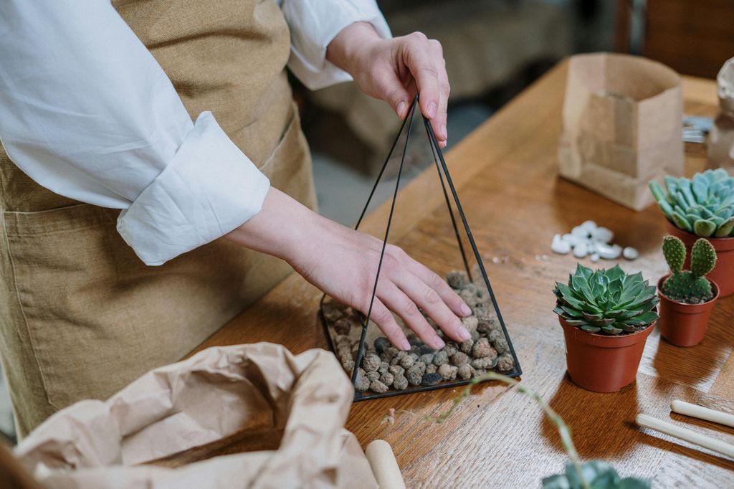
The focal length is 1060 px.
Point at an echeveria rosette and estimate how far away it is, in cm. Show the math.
Position in the image: (606, 301)
Edge pixels: (555, 296), (656, 305)
Size in pixels = √((656 − 555)² + (305 − 296)²) = 101 px
Actual size ≈ 7.6 cm
Distance = focal length × actual size ÷ size in pixels = 1060 × 7.6 ÷ 101 = 79.8 cm
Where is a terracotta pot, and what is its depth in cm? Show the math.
Position in the image: (603, 358)
Edge pixels: (566, 356), (641, 358)
Size in pixels = √((641 − 566)² + (358 − 356)²) = 75 px
Actual size ≈ 5.7 cm
Distance = focal length × actual size ÷ size in pixels = 1060 × 5.7 ÷ 75 = 80.6 cm
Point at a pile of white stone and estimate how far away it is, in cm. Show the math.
Position in the image: (590, 244)
Edge pixels: (553, 238), (639, 253)
Size in pixels = √((639 − 553)² + (253 − 238)²) = 87 px
Actual size ≈ 8.2 cm
Distance = focal length × actual size ÷ size in pixels = 1060 × 8.2 ÷ 87 = 99.9 cm
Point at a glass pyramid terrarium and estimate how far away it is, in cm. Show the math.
Position in the image: (421, 358)
Edge pixels: (414, 391), (416, 96)
Size in pixels = √((416 − 414)² + (391 − 96)²) = 295 px
Actual size ≈ 23.9 cm
Distance = focal length × actual size ÷ size in pixels = 1060 × 23.9 ÷ 295 = 85.9 cm
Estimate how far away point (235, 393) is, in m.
0.72
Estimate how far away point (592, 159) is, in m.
1.09
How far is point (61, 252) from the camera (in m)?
0.85
